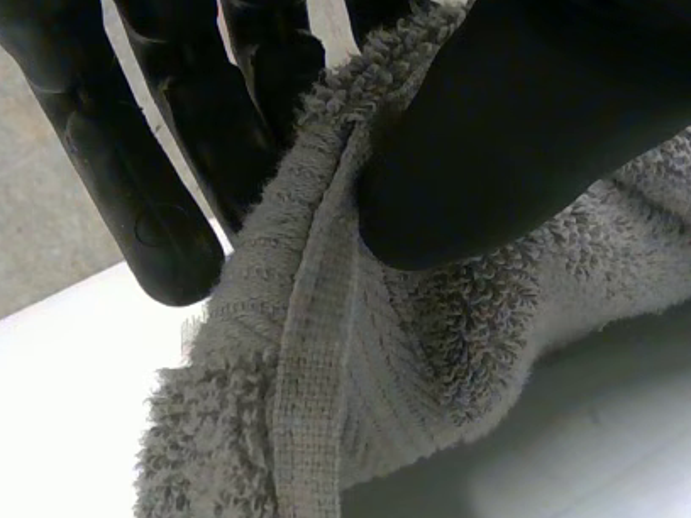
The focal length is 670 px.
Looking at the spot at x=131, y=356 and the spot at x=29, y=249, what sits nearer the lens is the spot at x=131, y=356.
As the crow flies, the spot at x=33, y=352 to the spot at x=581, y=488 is 452 mm.
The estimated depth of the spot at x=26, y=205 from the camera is 617 mm.
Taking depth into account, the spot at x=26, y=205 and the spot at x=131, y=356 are 265 mm apart.
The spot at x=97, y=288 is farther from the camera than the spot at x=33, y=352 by 90 mm.
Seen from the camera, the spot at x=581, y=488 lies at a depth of 177 mm.
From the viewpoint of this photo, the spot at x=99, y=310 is 545 mm away.
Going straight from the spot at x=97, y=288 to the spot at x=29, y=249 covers 84 mm.
